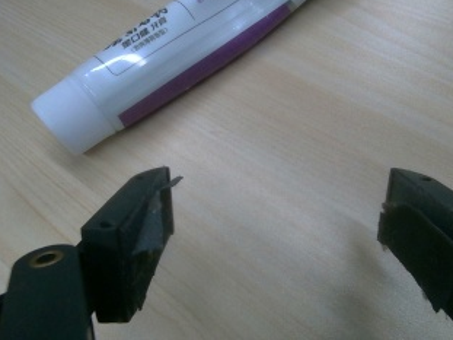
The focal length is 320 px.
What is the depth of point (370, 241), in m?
0.12
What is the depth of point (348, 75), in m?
0.15
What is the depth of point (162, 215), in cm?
8.9
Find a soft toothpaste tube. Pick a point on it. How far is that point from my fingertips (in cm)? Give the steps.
Where the fingertips would meet: pixel (273, 189), depth ≈ 11.2 cm
Soft toothpaste tube: pixel (174, 59), depth ≈ 13.6 cm
Forward = object depth - fingertip depth = 13.6 - 11.2 = 2.4 cm
Right of the fingertips ≈ -4.1 cm
Down from the fingertips ≈ -5.4 cm
Total distance = √(forward² + right² + down²) = √(2.4² + (-4.1)² + (-5.4)²) = 7.2 cm
